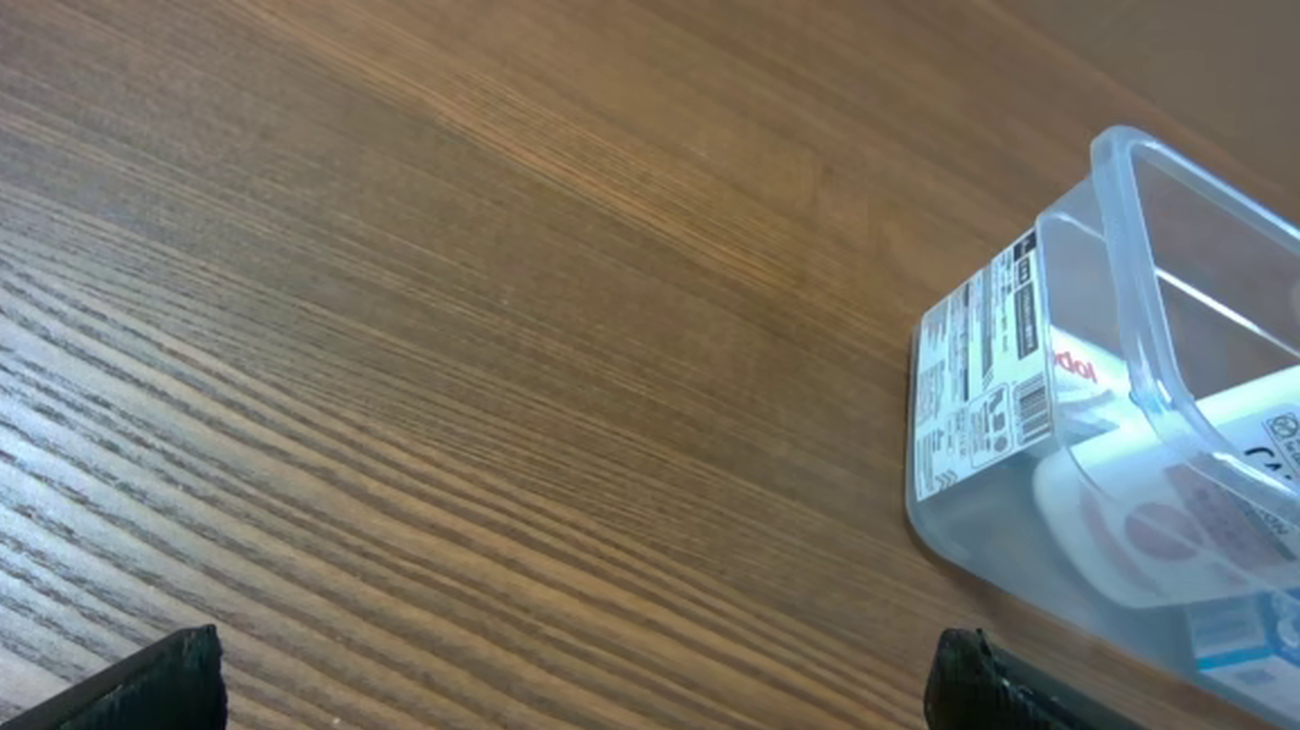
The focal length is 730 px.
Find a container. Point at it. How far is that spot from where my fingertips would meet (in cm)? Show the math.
Where the fingertips would meet: pixel (574, 665), depth ≈ 9.5 cm
Container: pixel (1102, 492), depth ≈ 20.3 cm
Ahead = object depth − fingertip depth = 20.3 − 9.5 = 10.8 cm
Right of the fingertips ≈ 14.7 cm
Down from the fingertips ≈ -1.0 cm
Straight-line distance = √(ahead² + right² + down²) = √(10.8² + 14.7² + (-1.0)²) = 18.3 cm
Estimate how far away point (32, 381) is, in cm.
17.6
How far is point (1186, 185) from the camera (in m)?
0.237
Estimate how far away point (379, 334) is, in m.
0.217
